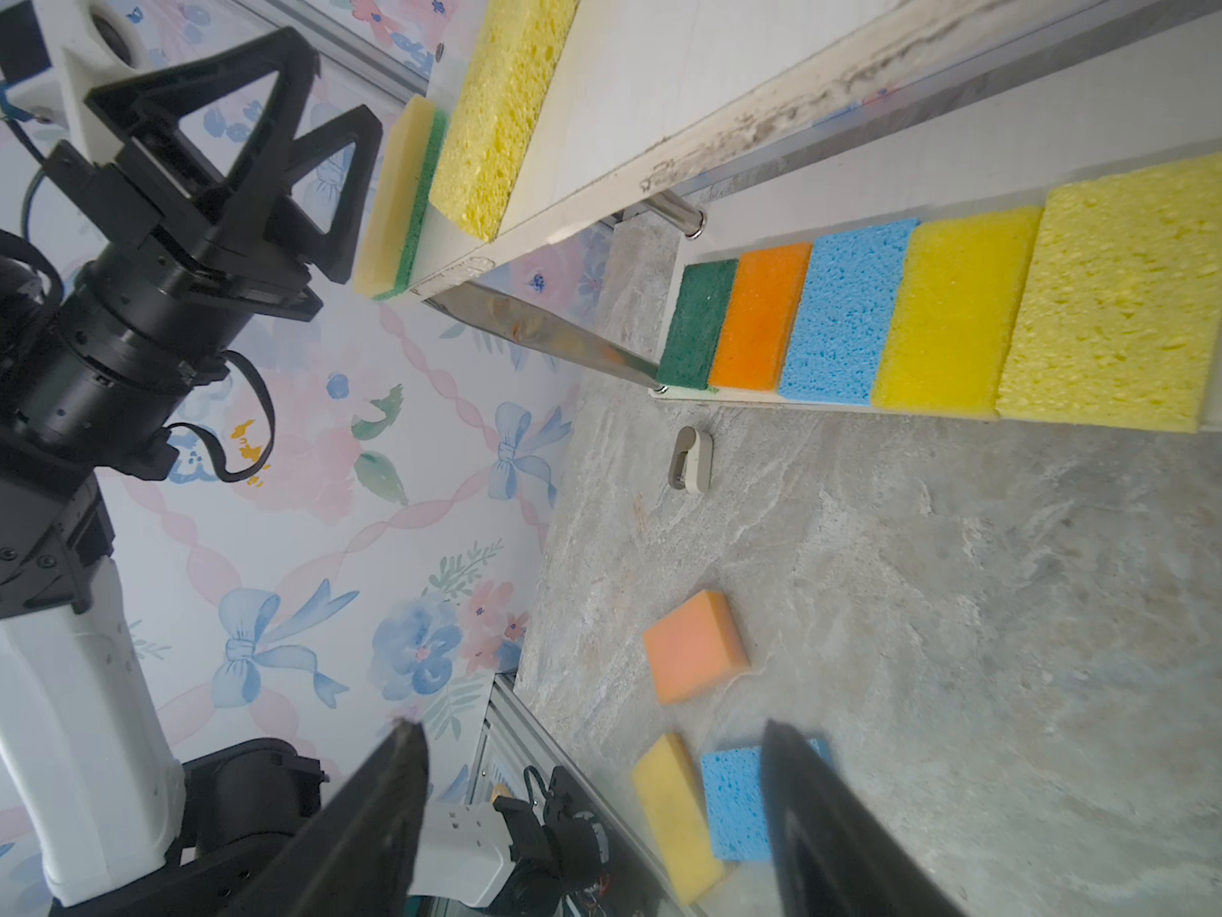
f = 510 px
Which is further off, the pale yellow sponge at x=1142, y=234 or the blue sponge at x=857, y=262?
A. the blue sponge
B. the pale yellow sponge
A. the blue sponge
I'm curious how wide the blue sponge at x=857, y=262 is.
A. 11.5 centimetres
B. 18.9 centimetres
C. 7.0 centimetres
C. 7.0 centimetres
